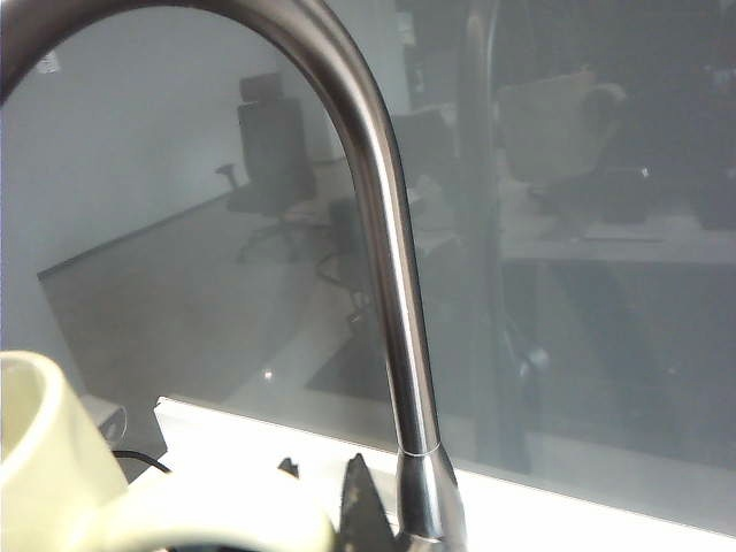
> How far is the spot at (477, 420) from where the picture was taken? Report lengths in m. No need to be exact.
0.37 meters.
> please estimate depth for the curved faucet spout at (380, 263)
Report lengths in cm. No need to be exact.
25 centimeters.
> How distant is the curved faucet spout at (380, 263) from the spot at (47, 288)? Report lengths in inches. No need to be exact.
19 inches.
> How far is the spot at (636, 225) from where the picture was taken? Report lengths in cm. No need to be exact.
27 centimeters.
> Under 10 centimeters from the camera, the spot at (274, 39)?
No.
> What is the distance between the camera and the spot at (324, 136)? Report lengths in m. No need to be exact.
0.34 meters.
